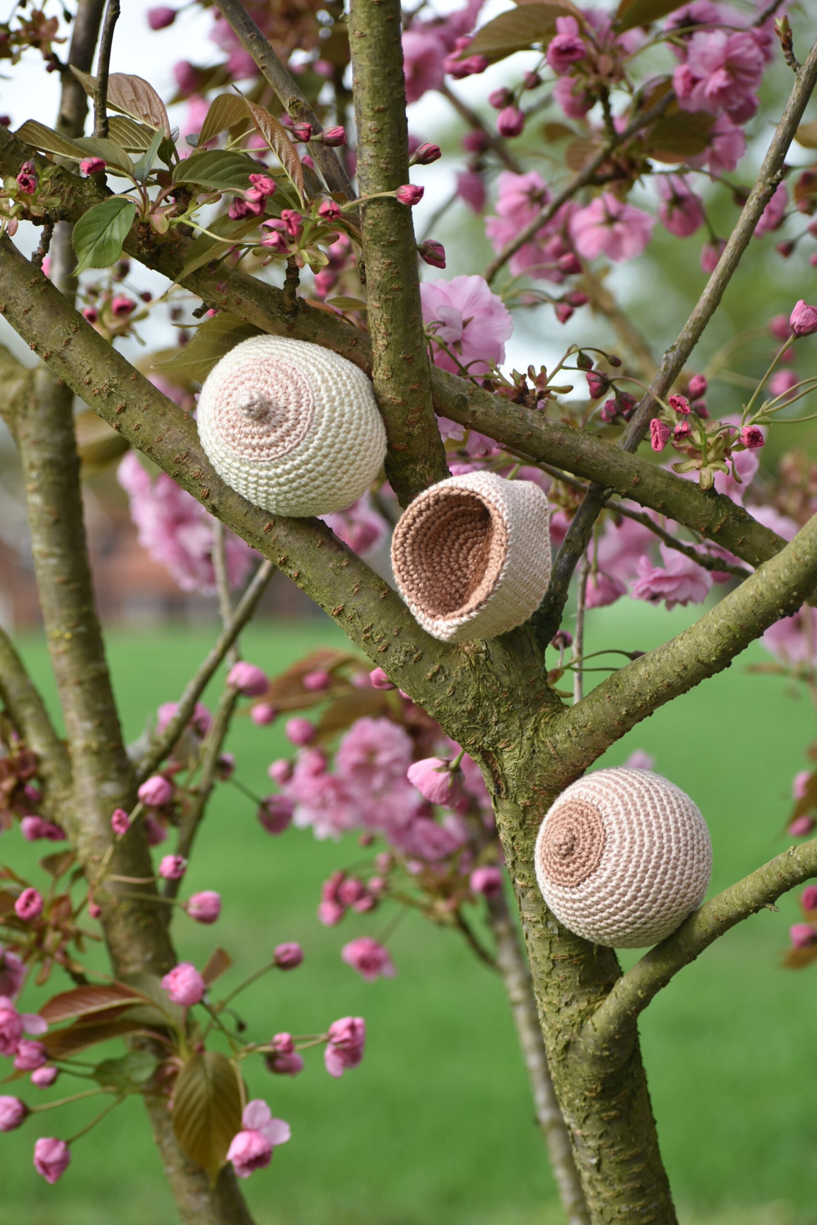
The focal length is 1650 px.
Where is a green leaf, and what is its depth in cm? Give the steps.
Position in the image: (207, 1109)
Opposite edges: (208, 1051), (210, 1176)
Size in pixels = sqrt((210 - 208)**2 + (1176 - 1051)**2) = 125 px
Physical size ~ 7.1 cm
Distance = focal length * physical size / size in pixels = 1650 * 7.1 / 125 = 93.7 cm
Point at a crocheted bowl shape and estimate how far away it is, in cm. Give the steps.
Position in the image: (292, 427)
Opposite edges: (211, 370), (370, 483)
Size in pixels = sqrt((370 - 211)**2 + (483 - 370)**2) = 195 px
Physical size ~ 9.3 cm
Distance = focal length * physical size / size in pixels = 1650 * 9.3 / 195 = 78.7 cm
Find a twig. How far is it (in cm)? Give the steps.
Position in the image: (206, 672)
Opposite edges: (140, 782), (272, 563)
Size in pixels = sqrt((272 - 140)**2 + (782 - 563)**2) = 256 px
Physical size ~ 17.1 cm
Distance = focal length * physical size / size in pixels = 1650 * 17.1 / 256 = 110.2 cm
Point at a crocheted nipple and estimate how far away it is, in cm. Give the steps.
Position in the image: (623, 858)
Opposite edges: (610, 946), (636, 769)
Size in pixels = sqrt((636 - 610)**2 + (946 - 769)**2) = 179 px
Physical size ~ 8.5 cm
Distance = focal length * physical size / size in pixels = 1650 * 8.5 / 179 = 78.4 cm
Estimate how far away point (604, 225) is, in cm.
126.2
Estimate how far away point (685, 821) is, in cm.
79.6
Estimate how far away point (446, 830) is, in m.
1.448
